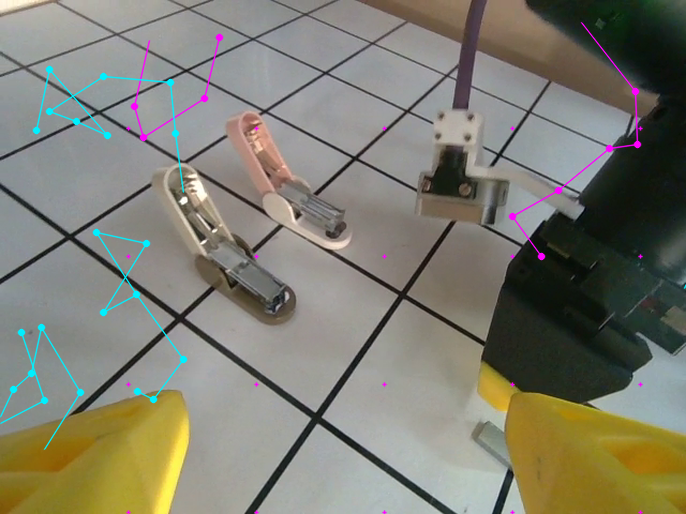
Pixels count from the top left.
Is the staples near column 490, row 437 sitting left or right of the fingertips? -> I'm going with right.
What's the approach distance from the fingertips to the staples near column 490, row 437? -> Roughly 9.5 cm.
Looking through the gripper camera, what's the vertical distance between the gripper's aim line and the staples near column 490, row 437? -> Go 11.8 cm down.
